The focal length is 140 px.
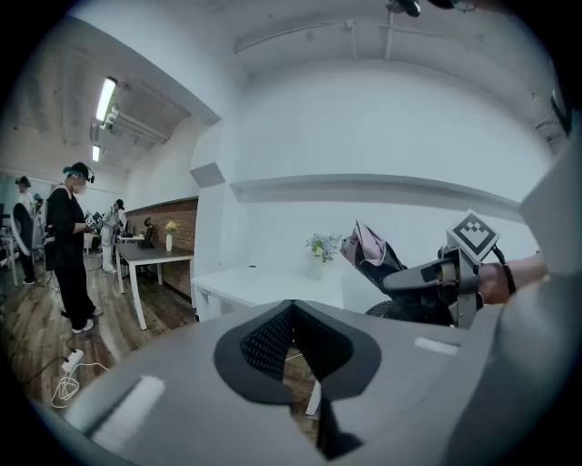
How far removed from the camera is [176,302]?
1.458 meters

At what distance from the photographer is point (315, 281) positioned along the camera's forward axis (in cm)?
85.2

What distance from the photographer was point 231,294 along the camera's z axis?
568mm

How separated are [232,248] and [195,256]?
0.446 m

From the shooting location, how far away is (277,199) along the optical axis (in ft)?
3.816

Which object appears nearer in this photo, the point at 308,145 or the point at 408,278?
the point at 408,278

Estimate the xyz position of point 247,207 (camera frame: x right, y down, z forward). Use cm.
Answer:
(-41.1, -24.1, 126.2)

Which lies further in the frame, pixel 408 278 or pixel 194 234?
pixel 194 234

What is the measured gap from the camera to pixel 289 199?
44.37 inches

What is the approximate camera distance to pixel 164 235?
1.892m

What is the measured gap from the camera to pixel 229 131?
1.085 m

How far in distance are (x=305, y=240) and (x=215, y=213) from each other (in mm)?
847

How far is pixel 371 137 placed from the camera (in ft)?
2.559

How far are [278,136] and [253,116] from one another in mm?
485

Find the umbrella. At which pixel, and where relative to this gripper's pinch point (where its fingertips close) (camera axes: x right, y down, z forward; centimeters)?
[373, 253], offset (12.8, -1.8, 9.6)

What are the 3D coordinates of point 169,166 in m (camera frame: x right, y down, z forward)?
(-2.022, -1.104, 1.710)

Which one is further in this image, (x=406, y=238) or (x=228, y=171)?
(x=228, y=171)

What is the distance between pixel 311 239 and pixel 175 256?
144.6cm
